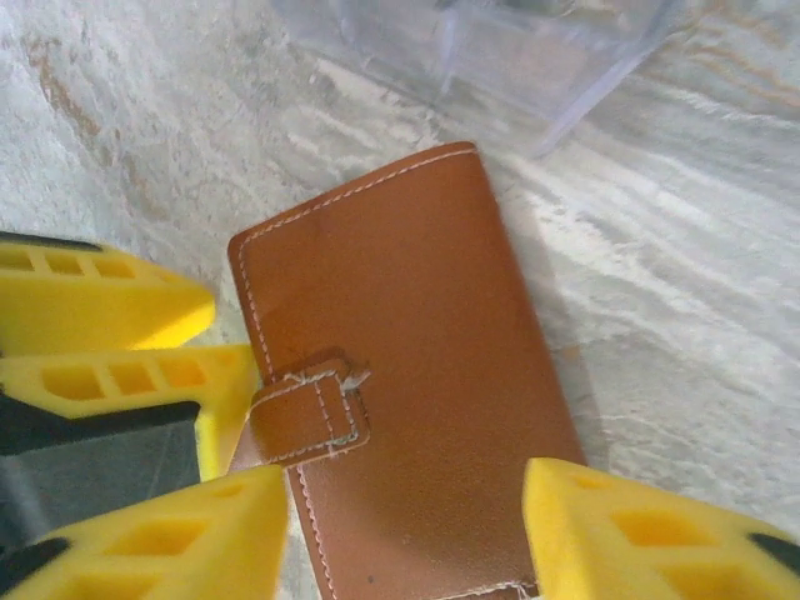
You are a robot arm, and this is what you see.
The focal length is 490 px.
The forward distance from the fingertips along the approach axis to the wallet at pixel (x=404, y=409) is 0.025 m.
